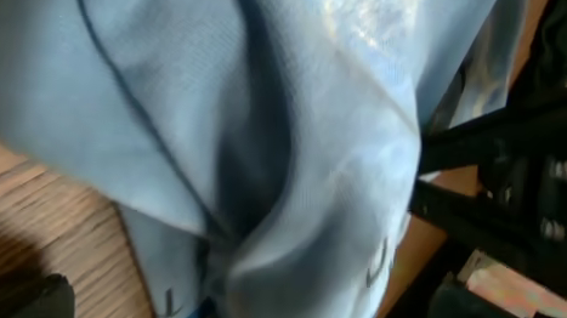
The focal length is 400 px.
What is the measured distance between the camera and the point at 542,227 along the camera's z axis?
0.15 m

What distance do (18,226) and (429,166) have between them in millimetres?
142

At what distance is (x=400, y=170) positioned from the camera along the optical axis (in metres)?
0.11

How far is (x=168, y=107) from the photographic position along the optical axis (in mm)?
80

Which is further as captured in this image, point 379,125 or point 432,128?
point 432,128

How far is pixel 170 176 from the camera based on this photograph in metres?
0.09

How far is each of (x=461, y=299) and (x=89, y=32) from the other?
92 millimetres

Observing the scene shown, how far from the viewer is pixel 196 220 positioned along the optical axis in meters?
0.10

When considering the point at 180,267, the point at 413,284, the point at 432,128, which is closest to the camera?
the point at 180,267

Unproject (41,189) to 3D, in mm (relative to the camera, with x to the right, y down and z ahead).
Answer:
(-54, 7, 85)

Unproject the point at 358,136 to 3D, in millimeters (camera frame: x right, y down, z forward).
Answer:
(18, -5, 96)

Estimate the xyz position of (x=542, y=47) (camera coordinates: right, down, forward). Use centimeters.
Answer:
(23.2, -10.0, 36.9)

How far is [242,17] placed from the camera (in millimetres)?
80

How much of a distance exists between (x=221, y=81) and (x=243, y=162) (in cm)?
2.0

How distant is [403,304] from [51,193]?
35.7 centimetres

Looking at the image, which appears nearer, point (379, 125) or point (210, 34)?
point (210, 34)

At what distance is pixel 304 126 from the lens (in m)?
0.09

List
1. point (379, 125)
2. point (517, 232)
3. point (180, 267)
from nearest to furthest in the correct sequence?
point (379, 125) < point (180, 267) < point (517, 232)

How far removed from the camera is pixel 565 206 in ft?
0.47

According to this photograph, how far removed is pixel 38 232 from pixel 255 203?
0.170 feet

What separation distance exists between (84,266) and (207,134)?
51 mm

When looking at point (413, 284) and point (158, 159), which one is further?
point (413, 284)

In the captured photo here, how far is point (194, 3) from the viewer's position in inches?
2.95
